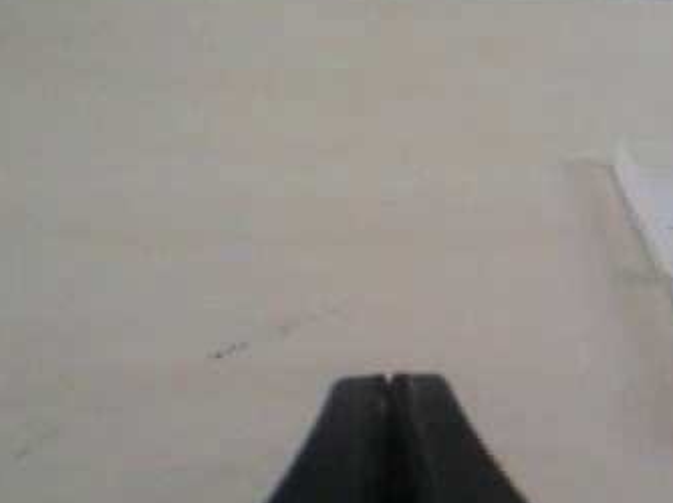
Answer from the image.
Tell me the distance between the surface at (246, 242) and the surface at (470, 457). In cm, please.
35.1
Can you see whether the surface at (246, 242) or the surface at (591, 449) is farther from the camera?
surface at (246, 242)
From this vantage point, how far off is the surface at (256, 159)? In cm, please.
49.4
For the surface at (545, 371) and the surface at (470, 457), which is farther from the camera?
surface at (545, 371)
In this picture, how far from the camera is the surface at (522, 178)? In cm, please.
48.9
